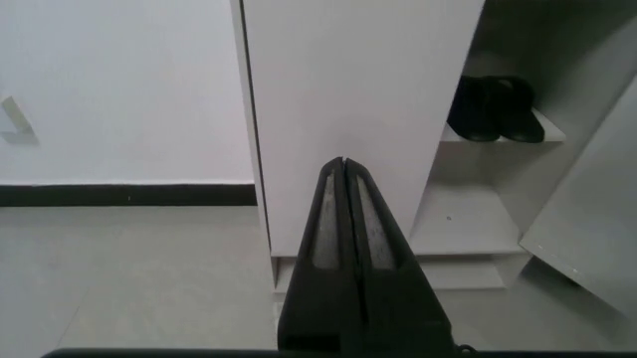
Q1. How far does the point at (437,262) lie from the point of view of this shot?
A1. 72.2 cm

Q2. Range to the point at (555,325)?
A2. 64.5 cm

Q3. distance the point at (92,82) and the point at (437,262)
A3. 80.6 cm

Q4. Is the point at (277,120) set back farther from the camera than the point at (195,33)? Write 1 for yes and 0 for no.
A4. 0

